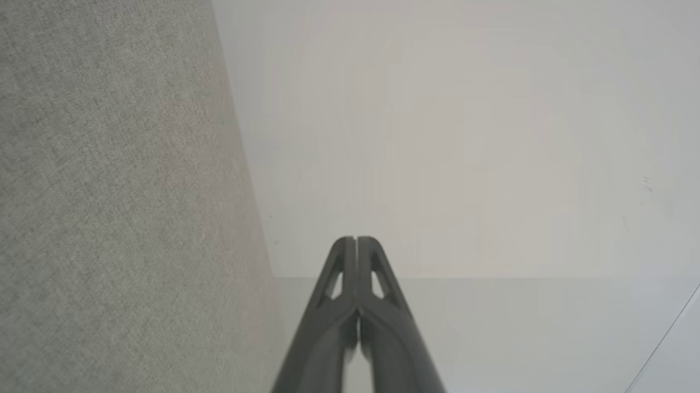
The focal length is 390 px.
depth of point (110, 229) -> 19 centimeters.
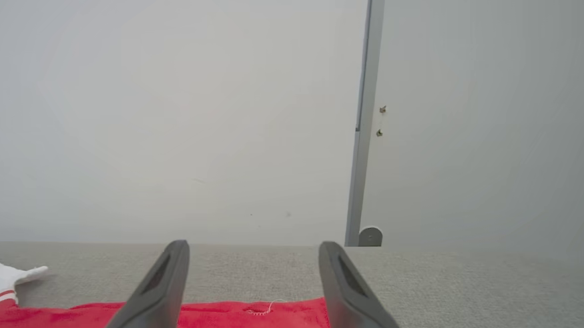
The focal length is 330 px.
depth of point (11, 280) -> 29 centimeters.
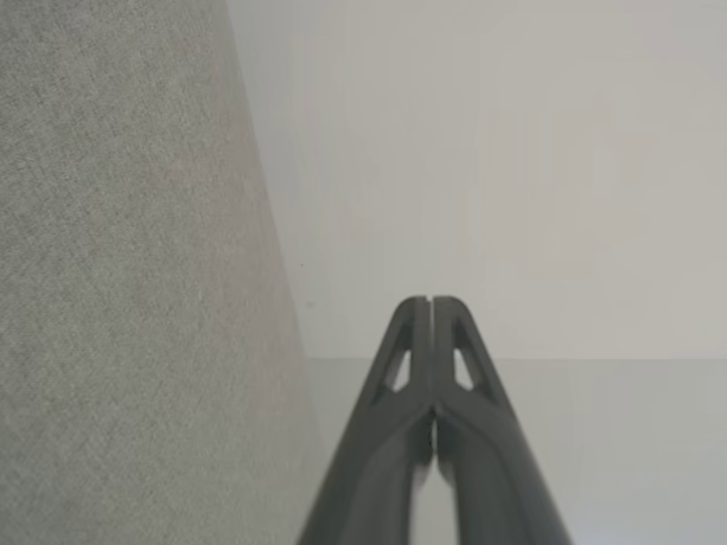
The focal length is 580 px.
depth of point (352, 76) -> 55 centimeters.
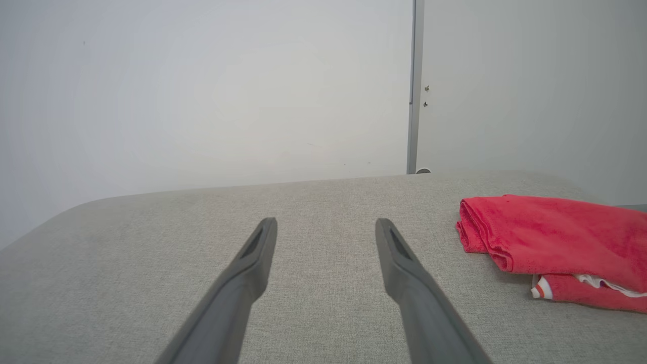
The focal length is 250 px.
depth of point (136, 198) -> 55 centimeters.
